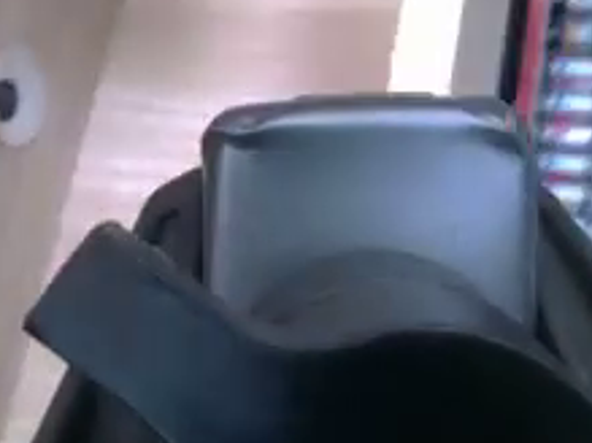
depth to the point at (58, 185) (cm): 57.7
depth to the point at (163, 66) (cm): 60.6
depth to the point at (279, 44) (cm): 58.9
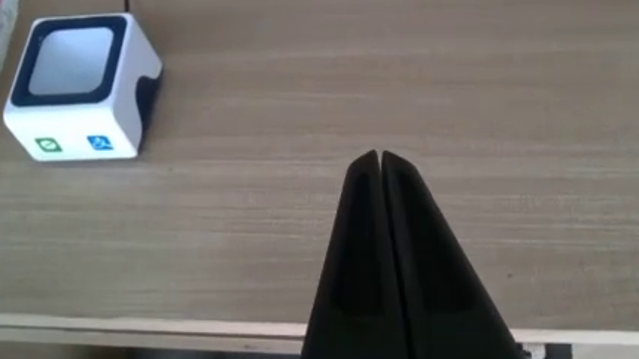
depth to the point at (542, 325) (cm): 32.3
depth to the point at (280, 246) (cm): 37.3
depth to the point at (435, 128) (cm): 42.3
